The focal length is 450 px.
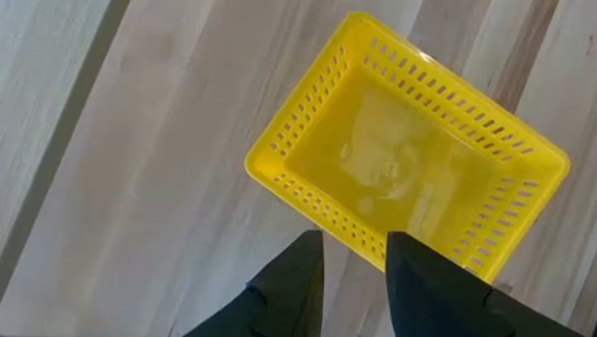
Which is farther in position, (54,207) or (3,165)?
(54,207)

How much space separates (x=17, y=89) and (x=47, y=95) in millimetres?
12

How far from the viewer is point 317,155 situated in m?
0.308

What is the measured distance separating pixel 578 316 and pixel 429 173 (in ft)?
0.468

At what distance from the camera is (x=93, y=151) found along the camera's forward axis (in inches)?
12.47

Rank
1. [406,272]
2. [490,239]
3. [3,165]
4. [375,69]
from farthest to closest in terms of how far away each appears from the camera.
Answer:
[375,69] → [490,239] → [3,165] → [406,272]

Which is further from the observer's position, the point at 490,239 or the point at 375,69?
the point at 375,69

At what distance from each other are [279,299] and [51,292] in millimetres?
301

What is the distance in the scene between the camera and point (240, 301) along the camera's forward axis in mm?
70

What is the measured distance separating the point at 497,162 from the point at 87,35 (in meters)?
0.247

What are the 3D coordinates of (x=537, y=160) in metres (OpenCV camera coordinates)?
(0.143, -0.005, 0.259)

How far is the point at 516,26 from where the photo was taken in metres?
0.306

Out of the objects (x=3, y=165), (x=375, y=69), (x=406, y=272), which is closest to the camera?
(x=406, y=272)

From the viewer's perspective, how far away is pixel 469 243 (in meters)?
0.287

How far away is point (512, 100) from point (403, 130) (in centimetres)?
8.0

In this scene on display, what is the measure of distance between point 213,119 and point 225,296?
4.78 inches

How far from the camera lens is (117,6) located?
0.567 feet

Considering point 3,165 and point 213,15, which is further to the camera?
point 213,15

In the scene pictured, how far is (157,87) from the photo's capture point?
316mm

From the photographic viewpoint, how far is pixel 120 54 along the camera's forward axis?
318mm

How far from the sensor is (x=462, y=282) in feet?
0.247

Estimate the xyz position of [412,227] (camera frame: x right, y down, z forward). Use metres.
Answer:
(0.079, 0.040, 0.302)

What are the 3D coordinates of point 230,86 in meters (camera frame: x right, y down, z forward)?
(-0.046, -0.057, 0.314)
